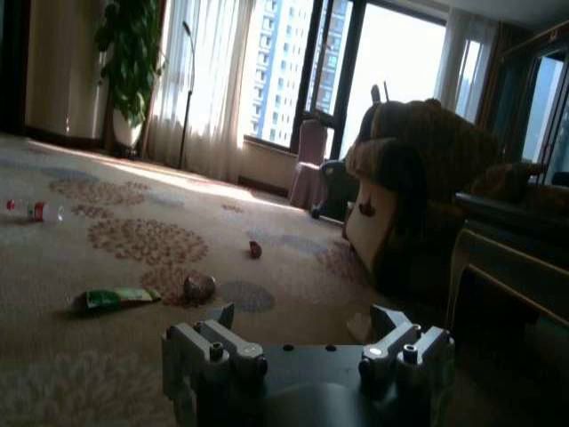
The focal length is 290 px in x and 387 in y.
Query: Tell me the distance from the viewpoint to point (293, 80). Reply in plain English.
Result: I'd estimate 4.15 meters.
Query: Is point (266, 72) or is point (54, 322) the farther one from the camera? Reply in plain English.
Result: Point (266, 72), I'd say.
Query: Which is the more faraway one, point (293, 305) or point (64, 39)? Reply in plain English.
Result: Point (64, 39).
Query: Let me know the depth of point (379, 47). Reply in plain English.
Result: Around 4.14 meters.
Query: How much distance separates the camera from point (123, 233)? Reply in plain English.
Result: The depth is 1.43 meters.
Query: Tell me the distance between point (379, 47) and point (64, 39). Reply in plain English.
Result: My estimate is 3.83 meters.
